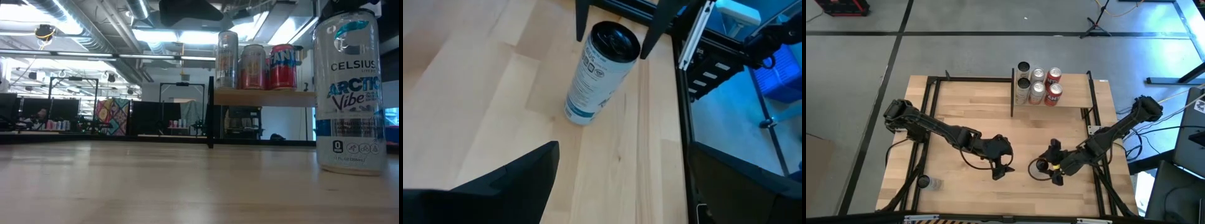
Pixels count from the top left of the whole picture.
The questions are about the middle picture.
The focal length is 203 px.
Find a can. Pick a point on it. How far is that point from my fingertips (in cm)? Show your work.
Where the fingertips would meet: at (622, 149), depth ≈ 11.0 cm
Can: at (601, 71), depth ≈ 21.0 cm
Forward = object depth - fingertip depth = 21.0 - 11.0 = 10.0 cm
Right of the fingertips ≈ -1.3 cm
Down from the fingertips ≈ -6.3 cm
Total distance = sqrt(forward^2 + right^2 + down^2) = sqrt(10.0^2 + (-1.3)^2 + (-6.3)^2) = 11.9 cm
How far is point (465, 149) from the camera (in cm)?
25.4
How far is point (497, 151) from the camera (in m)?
0.266
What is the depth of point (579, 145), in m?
0.308
